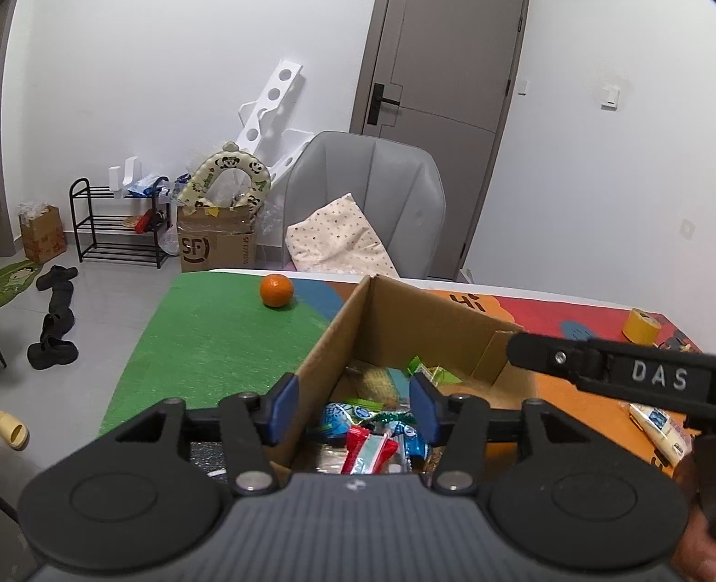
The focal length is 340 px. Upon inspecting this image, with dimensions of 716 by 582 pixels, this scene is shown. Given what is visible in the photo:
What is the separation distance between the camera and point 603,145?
1.017 meters

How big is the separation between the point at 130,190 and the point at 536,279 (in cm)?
211.4

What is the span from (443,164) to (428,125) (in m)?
0.254

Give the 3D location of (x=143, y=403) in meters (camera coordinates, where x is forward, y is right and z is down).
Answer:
(0.256, -0.195, 0.101)

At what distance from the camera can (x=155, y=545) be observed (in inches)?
1.41

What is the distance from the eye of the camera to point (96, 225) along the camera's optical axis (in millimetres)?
1735

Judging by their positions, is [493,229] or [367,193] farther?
[493,229]

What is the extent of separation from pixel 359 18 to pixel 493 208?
1336 millimetres

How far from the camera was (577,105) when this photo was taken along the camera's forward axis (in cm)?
114.2

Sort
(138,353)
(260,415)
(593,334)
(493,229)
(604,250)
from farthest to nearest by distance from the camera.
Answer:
(493,229) > (604,250) > (593,334) > (138,353) > (260,415)

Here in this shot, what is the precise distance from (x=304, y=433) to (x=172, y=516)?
19.7cm

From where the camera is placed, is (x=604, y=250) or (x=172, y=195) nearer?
(x=604, y=250)

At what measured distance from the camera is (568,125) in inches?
47.98

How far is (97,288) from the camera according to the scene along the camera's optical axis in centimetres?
150.6

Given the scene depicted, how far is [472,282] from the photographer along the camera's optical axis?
6.840ft

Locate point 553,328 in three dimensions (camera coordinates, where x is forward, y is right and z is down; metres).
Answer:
(0.505, 0.327, 0.061)

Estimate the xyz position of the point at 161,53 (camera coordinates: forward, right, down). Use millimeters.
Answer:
(1308, -1068, -1313)

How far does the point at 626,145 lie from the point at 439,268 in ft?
4.898

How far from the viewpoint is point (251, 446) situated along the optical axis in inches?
2.80

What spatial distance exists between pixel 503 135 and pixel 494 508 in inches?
85.00

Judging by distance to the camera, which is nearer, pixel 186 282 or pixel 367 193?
pixel 186 282

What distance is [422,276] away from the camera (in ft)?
3.373

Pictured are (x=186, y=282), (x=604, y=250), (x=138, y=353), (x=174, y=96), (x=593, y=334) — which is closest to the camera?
(x=138, y=353)
